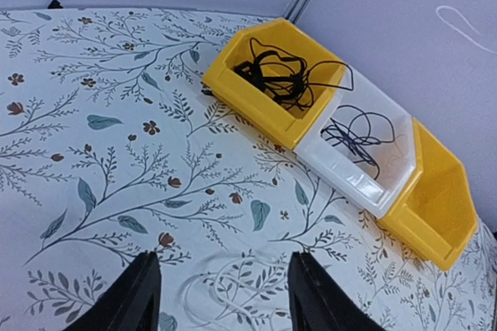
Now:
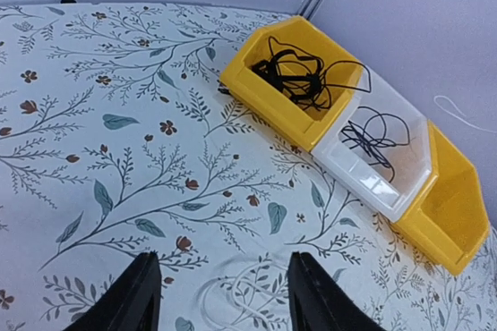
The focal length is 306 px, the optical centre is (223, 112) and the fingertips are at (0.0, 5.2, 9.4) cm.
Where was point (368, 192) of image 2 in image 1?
[352, 189]
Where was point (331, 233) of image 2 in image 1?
[316, 230]
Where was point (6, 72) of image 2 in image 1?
out of view
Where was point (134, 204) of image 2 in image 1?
[117, 201]
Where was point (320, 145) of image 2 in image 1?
[302, 143]
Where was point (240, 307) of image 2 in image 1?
[224, 302]
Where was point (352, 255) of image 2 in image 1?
[337, 251]
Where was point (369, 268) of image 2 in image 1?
[355, 265]
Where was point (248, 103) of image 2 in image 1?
[230, 103]
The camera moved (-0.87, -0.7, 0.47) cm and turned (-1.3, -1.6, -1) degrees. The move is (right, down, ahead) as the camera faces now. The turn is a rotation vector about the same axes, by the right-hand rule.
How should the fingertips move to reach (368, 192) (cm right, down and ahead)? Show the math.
Match in image 1: (352, 189)
Lens distortion: too large to triangulate
Depth by eye ≈ 27.4 cm
Right of the camera ≈ 14.4 cm
Down from the camera ≈ 8.0 cm
Offset = (right, down, depth) - fingertips = (14.4, 8.0, 27.4) - (0.0, 5.2, 9.4) = (14.4, 2.8, 18.0) cm
If I closed now, would that point be between the fingertips? no
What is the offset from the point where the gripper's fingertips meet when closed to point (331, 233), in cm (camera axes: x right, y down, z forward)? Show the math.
Match in image 1: (316, 230)
Lens distortion: too large to triangulate
Depth by eye ≈ 26.3 cm
Right of the camera ≈ 10.3 cm
Down from the camera ≈ 11.5 cm
Offset = (right, down, depth) - fingertips = (10.3, 11.5, 26.3) - (0.0, 5.2, 9.4) = (10.3, 6.3, 16.9) cm
If I closed now, would that point be between the fingertips? no
